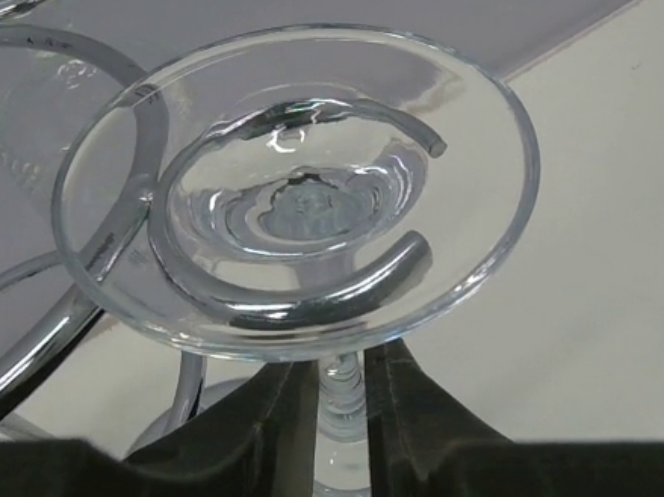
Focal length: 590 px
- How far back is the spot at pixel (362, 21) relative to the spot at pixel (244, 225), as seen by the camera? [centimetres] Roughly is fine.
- 25 centimetres more distance.
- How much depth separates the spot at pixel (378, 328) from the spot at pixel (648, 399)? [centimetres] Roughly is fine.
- 17 centimetres, approximately.
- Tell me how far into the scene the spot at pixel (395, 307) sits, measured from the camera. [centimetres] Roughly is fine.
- Roughly 11 centimetres.
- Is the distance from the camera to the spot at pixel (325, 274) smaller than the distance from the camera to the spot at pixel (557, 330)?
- yes
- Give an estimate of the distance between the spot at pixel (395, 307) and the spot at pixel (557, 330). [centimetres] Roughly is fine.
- Looks like 23 centimetres.
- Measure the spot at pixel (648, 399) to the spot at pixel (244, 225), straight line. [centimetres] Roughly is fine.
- Approximately 24 centimetres.
